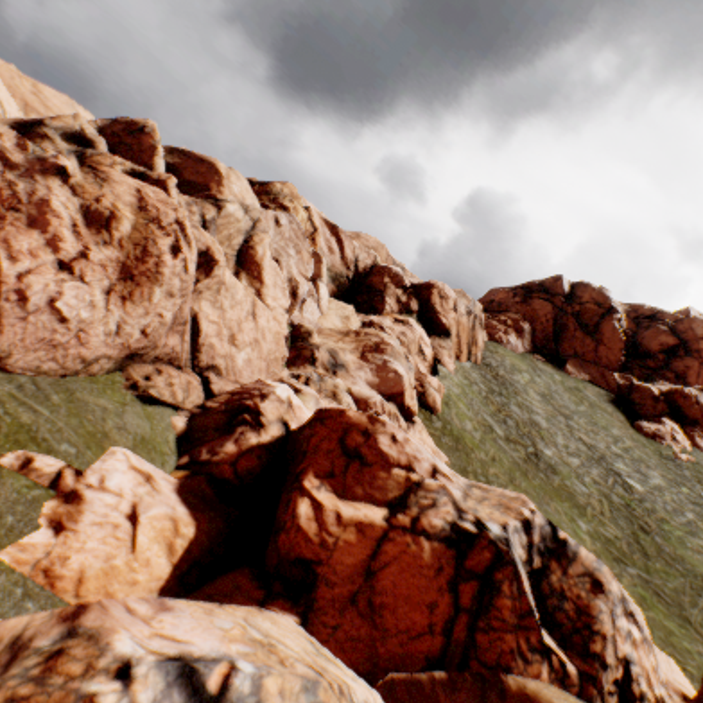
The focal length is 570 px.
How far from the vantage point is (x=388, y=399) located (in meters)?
29.5

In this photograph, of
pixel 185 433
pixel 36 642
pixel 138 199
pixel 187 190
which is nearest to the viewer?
pixel 36 642

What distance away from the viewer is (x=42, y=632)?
655cm

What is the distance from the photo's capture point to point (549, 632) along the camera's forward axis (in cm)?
1423

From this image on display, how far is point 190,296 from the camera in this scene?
62.3ft

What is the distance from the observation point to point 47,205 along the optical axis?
16471 millimetres

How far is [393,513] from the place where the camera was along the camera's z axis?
48.0ft

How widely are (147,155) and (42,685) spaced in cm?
1952

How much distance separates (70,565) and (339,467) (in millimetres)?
6336

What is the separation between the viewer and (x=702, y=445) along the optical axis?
53882mm

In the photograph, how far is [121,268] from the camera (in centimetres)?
1676

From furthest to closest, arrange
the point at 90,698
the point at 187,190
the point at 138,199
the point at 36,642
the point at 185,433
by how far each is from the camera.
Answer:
the point at 187,190 → the point at 138,199 → the point at 185,433 → the point at 36,642 → the point at 90,698

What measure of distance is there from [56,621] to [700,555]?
38.8 meters

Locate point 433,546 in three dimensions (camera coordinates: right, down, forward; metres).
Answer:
(2.02, 4.55, 14.18)

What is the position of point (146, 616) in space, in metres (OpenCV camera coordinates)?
(-2.42, 3.12, 7.61)

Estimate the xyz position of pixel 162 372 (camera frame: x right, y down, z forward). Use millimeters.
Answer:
(-5490, 496, 17753)

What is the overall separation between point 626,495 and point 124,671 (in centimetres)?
3972

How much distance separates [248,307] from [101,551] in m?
11.9

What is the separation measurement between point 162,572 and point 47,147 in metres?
13.4

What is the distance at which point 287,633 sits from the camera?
8.93 meters

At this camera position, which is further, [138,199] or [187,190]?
[187,190]

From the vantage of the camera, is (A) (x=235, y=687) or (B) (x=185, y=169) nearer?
(A) (x=235, y=687)

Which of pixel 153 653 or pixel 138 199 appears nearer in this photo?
pixel 153 653
